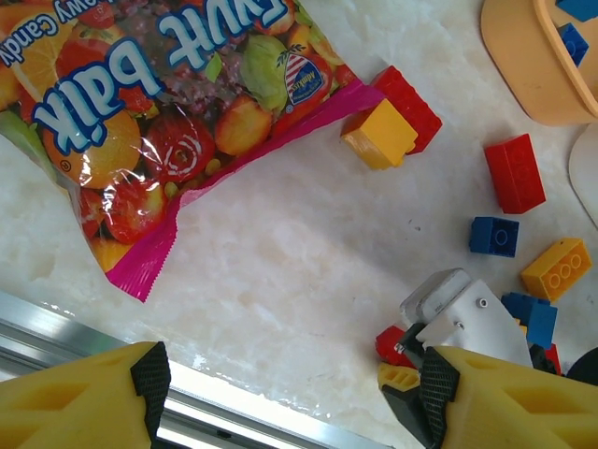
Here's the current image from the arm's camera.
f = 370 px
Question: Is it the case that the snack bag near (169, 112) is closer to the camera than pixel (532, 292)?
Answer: Yes

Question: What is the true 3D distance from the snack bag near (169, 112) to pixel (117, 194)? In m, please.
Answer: 0.053m

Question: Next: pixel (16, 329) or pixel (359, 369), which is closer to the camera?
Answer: Pixel (16, 329)

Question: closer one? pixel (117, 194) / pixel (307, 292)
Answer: Pixel (117, 194)

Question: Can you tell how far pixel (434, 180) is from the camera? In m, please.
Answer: 0.314m

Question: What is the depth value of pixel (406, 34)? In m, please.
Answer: 0.300m

